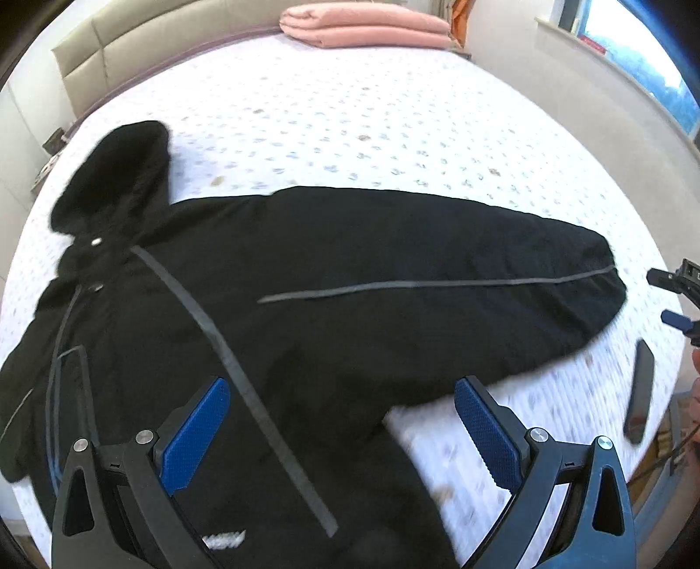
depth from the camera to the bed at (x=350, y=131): 33.6 cm.
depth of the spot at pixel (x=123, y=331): 20.1 cm.
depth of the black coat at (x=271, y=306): 22.4 cm.
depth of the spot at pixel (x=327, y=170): 29.9 cm.
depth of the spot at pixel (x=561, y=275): 24.7 cm.
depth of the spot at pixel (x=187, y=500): 14.3 cm.
